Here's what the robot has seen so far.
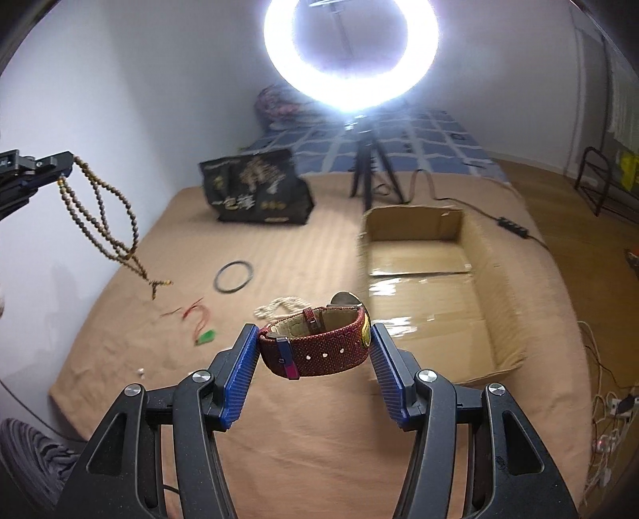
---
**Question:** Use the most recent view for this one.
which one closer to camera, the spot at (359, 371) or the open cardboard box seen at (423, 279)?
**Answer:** spot at (359, 371)

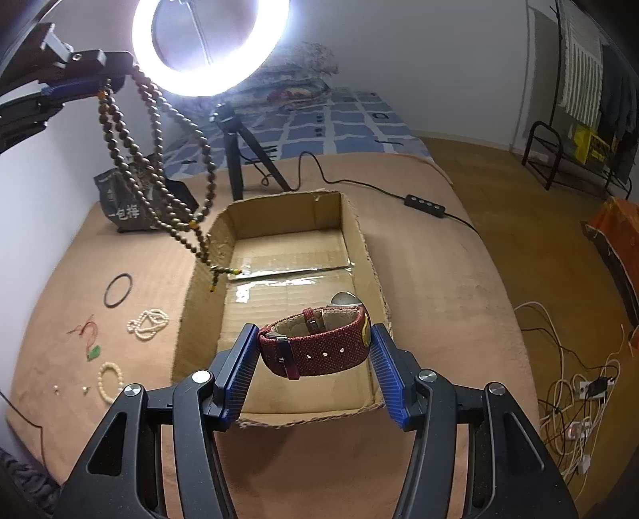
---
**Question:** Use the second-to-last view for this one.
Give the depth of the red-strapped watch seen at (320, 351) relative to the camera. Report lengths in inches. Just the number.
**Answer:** 3.7

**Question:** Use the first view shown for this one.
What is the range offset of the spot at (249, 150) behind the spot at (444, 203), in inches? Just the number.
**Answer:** 21.3

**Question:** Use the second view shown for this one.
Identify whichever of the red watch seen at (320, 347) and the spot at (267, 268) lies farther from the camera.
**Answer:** spot at (267, 268)

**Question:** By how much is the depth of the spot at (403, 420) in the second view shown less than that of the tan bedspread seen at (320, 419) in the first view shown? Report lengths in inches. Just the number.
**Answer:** 6.5

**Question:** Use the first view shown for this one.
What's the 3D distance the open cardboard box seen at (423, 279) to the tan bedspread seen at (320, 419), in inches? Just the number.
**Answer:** 9.0

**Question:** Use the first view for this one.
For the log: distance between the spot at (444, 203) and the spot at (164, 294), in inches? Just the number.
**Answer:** 23.1

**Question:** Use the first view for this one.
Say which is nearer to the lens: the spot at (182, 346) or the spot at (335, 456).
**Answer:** spot at (335, 456)

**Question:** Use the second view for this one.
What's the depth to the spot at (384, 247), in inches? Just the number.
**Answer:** 12.6

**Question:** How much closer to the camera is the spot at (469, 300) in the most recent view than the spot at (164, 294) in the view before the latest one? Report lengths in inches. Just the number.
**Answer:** 5.9

